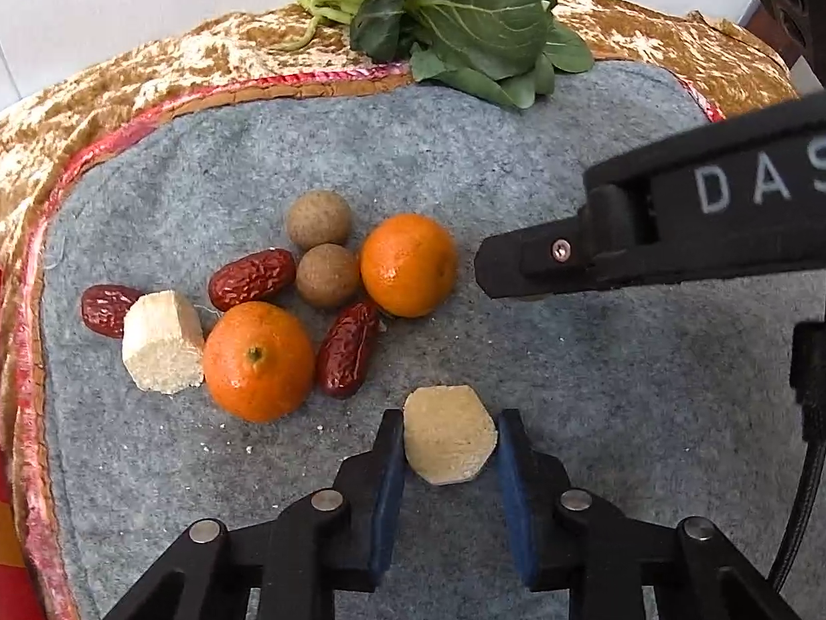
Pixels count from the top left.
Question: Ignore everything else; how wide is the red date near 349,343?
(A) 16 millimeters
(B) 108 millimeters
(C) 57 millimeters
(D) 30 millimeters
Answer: (A)

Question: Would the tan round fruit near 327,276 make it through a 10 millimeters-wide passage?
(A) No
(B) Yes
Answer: (A)

